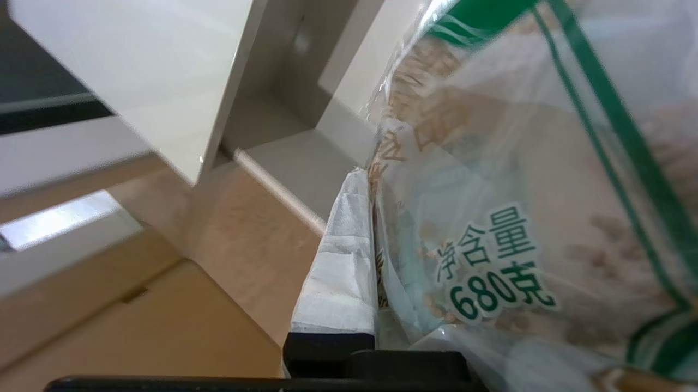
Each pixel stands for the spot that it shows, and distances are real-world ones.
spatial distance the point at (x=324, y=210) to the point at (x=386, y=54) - 21.9 centimetres
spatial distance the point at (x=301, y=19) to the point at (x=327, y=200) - 25.4 centimetres
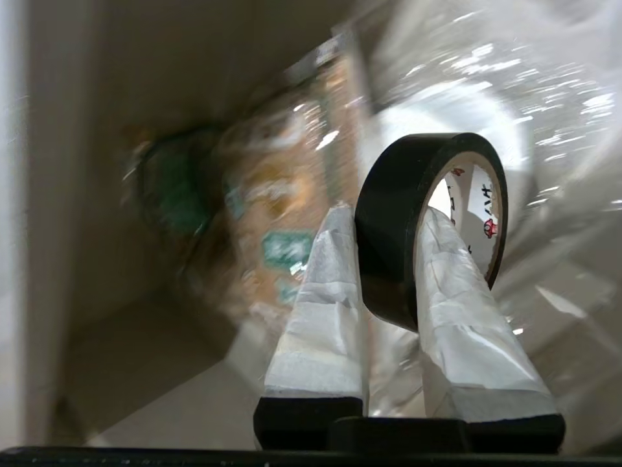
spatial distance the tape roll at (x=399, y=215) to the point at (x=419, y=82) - 20.6 centimetres
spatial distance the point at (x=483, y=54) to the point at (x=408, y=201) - 19.5 centimetres
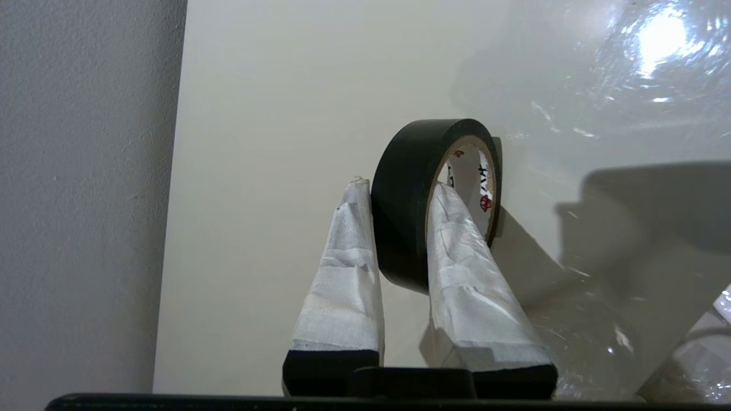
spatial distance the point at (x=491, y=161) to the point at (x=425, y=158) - 5.5 centimetres
